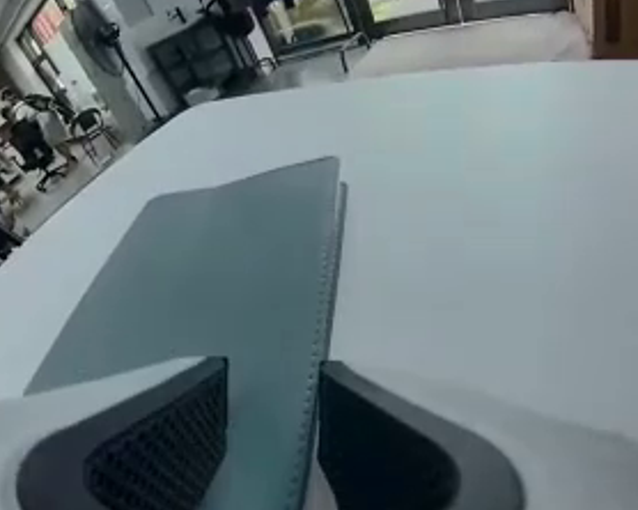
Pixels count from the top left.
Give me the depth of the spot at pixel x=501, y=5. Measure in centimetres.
Around 199.8 centimetres.
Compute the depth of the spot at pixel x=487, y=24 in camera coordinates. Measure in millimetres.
Around 2067 millimetres.
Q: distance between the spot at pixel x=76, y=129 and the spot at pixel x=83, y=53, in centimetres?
Around 145.6 centimetres.
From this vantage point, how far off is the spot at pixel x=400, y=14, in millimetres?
Around 2354 millimetres.
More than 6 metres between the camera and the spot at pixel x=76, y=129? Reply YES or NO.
NO.
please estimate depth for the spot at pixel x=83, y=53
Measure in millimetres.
Around 3104 millimetres.
